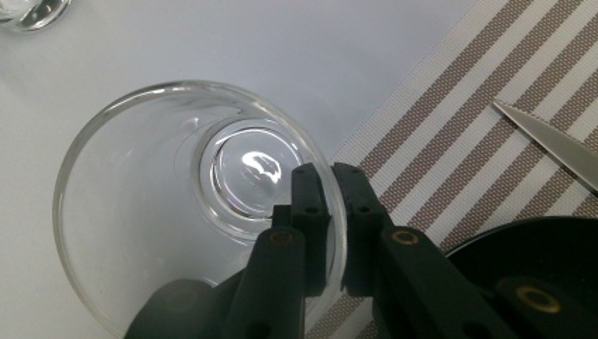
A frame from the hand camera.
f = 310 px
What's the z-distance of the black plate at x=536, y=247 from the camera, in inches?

approximately 6.7 inches

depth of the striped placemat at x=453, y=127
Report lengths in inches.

approximately 7.5 inches

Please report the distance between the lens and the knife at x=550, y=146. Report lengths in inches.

approximately 7.3 inches

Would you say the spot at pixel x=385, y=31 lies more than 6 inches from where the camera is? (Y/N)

Y

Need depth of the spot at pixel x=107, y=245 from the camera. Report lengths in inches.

approximately 6.8 inches

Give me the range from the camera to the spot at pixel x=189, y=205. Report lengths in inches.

approximately 7.0 inches

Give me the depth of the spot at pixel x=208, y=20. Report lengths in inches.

approximately 8.0 inches

